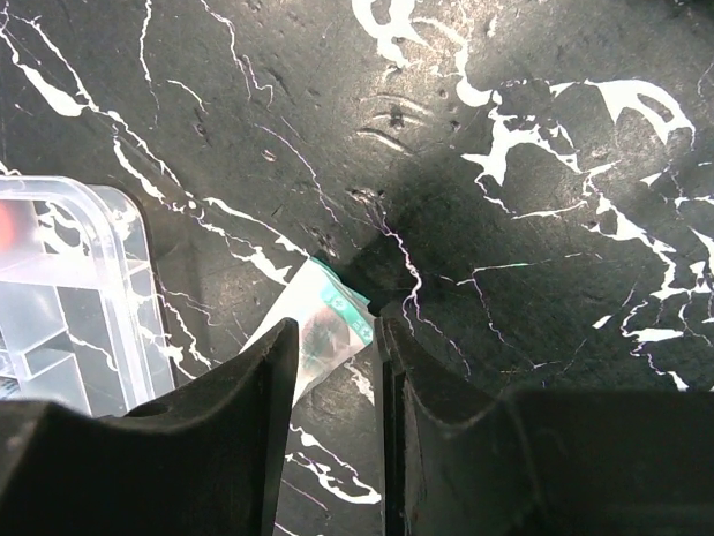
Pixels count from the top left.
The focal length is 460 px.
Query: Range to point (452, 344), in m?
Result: 0.160
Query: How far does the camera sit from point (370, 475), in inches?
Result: 7.5
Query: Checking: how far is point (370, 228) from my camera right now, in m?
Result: 0.153
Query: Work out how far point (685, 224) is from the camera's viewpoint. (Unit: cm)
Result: 12.8
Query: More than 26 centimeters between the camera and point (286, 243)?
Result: No.
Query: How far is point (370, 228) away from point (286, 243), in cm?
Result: 3.2
